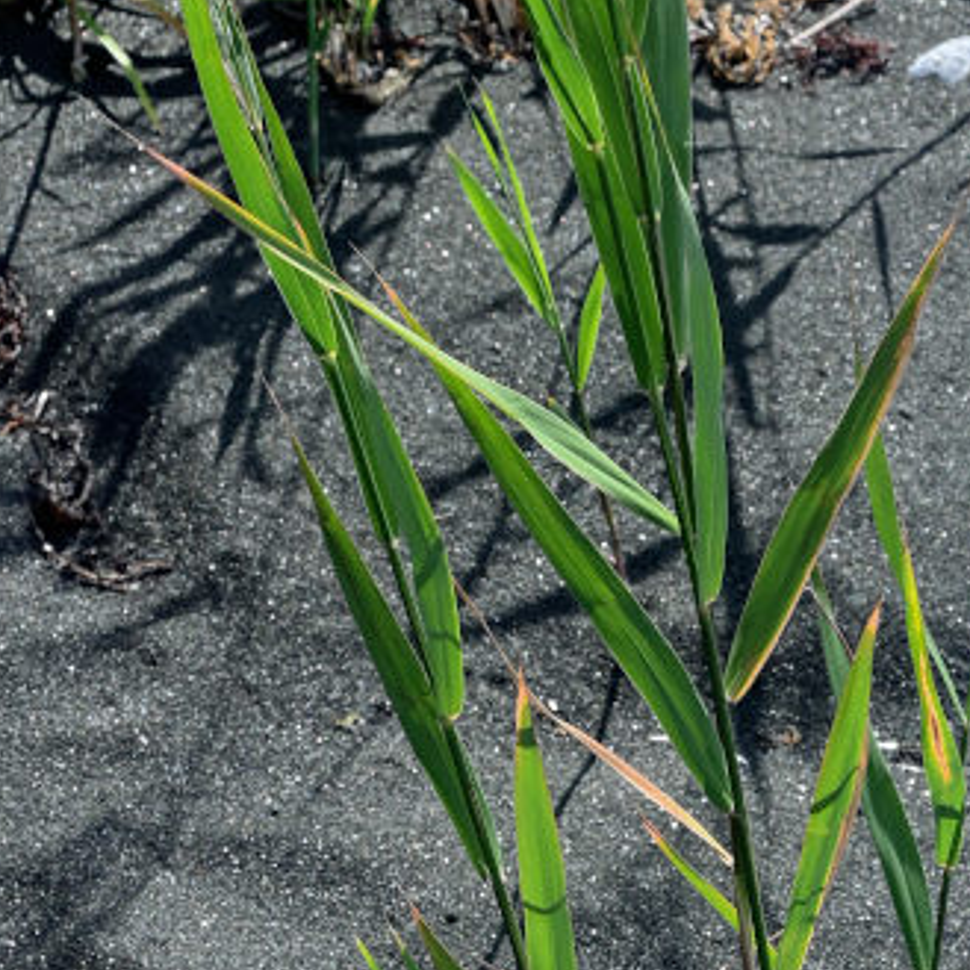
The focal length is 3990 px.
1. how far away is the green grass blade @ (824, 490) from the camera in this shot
92.2 centimetres
